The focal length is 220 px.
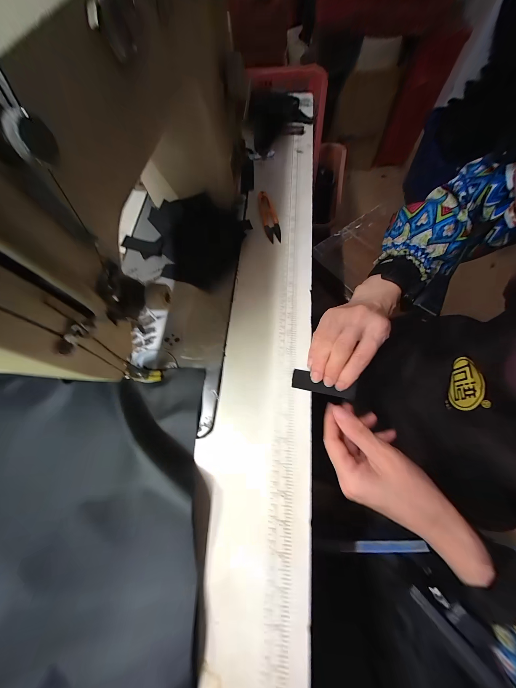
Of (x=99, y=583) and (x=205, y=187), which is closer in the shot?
(x=99, y=583)

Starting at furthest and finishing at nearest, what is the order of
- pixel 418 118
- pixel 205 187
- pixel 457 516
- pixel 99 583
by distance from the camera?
1. pixel 418 118
2. pixel 205 187
3. pixel 99 583
4. pixel 457 516

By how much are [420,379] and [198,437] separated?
0.351 metres

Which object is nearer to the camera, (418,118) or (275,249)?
(275,249)

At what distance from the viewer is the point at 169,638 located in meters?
0.182

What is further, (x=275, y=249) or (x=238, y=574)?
(x=275, y=249)

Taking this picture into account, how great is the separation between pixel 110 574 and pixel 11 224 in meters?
0.277

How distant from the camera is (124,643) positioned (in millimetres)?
182

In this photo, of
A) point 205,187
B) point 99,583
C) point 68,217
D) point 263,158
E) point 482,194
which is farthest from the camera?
point 263,158

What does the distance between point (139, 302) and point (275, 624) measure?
29.9 centimetres

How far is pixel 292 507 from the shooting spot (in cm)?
22.7

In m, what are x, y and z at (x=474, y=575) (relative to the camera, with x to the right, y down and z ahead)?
(0.166, 0.178, 0.171)

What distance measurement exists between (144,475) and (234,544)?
11.1 cm

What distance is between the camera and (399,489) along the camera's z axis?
0.617 ft

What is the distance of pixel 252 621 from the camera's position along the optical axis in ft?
0.649

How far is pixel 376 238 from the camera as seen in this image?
657 mm

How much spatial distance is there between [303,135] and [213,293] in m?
0.376

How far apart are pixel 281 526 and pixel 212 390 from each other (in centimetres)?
15.6

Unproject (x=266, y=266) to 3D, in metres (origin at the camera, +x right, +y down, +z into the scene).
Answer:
(0.013, -0.115, 0.332)

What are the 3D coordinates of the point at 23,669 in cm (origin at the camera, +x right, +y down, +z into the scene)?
(-19.4, 26.9, 18.4)

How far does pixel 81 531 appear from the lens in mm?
219

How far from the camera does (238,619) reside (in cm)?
19.8

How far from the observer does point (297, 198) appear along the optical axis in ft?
1.220
